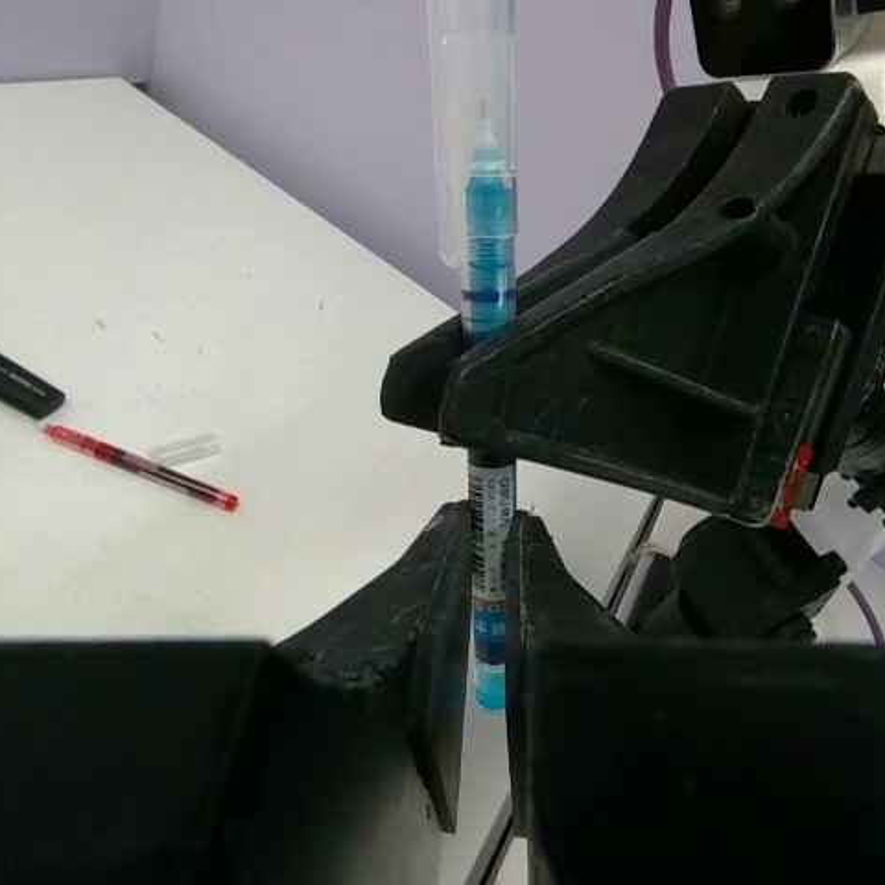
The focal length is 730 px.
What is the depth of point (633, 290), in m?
0.142
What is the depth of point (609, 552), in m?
0.570
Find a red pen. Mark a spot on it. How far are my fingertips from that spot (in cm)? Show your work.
Where the fingertips would meet: pixel (490, 530), depth ≈ 14.9 cm
Red pen: pixel (74, 441), depth ≈ 41.9 cm
Forward = object depth − fingertip depth = 41.9 − 14.9 = 27.0 cm
Right of the fingertips ≈ -25.4 cm
Down from the fingertips ≈ -2.1 cm
Distance = √(forward² + right² + down²) = √(27.0² + (-25.4)² + (-2.1)²) = 37.1 cm
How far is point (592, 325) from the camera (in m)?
0.137
